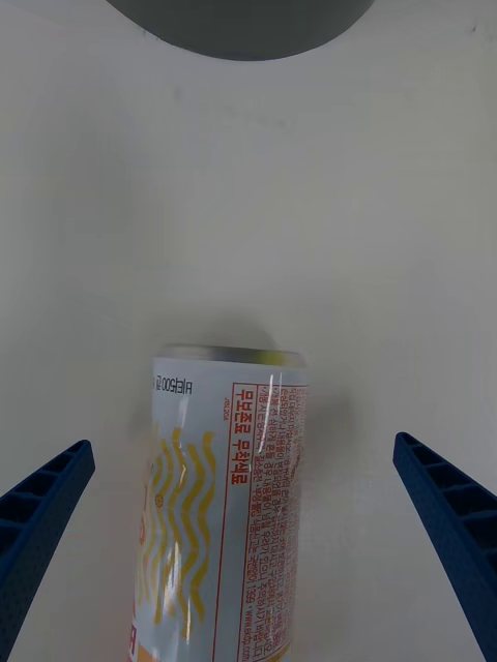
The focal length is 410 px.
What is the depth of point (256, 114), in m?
0.176
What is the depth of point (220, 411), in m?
0.113
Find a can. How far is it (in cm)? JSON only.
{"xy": [222, 497], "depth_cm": 11.1}
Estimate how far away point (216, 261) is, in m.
0.167
